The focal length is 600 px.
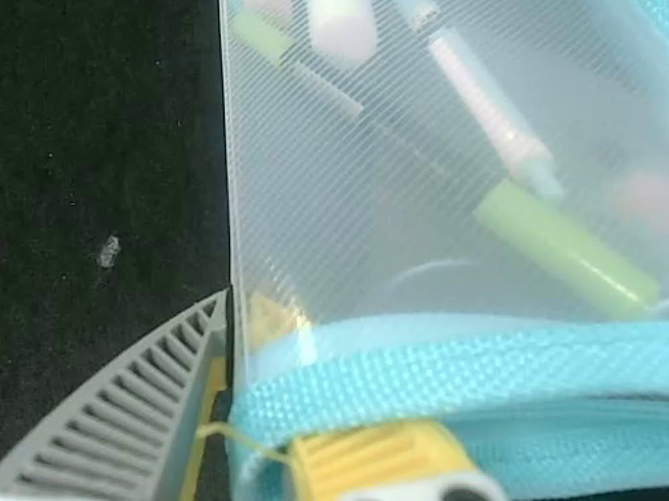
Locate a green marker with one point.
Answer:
(563,262)

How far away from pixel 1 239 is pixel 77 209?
33mm

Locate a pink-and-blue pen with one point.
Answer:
[491, 110]

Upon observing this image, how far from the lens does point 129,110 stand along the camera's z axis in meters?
0.237

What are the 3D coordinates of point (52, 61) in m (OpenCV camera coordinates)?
(-0.113, -0.076, 0.234)

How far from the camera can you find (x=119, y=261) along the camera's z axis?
240 mm

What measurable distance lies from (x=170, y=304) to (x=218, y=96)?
0.086 m

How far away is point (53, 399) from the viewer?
241 mm

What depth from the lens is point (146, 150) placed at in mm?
238

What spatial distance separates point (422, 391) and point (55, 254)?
0.195 m

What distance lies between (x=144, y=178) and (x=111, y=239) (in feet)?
0.092

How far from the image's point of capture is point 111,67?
23.6 centimetres

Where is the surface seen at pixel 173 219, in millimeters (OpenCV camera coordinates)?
(-65, -12, 240)

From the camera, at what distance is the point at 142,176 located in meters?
0.239

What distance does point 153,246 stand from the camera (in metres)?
0.241

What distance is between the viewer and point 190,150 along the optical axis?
0.239 meters
